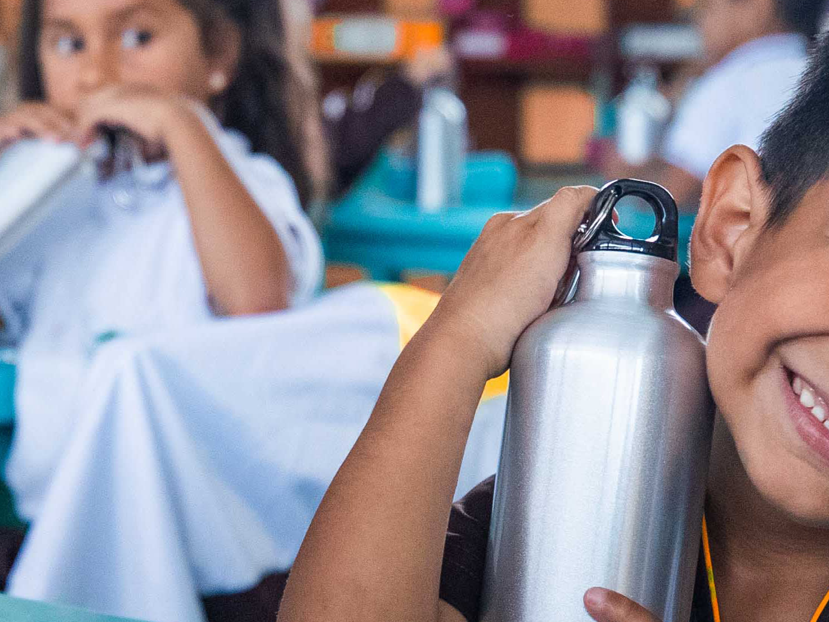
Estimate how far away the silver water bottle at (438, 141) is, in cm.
331.8
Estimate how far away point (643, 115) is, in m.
4.266
